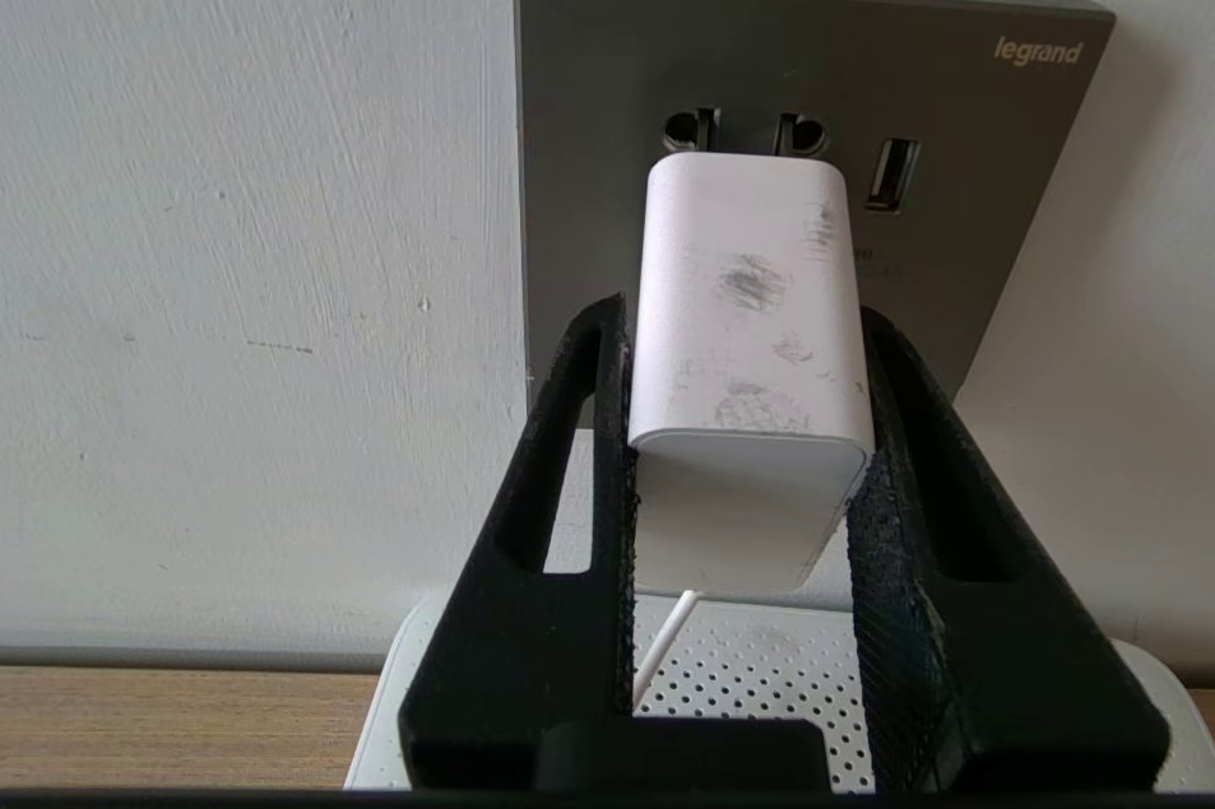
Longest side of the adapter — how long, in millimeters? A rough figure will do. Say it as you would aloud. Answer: Sixty-seven millimetres.
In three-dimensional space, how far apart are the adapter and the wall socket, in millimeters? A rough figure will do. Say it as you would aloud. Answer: Forty-two millimetres.
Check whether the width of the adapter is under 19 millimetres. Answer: No.
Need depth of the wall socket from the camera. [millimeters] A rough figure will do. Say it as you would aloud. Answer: One hundred twenty-six millimetres.
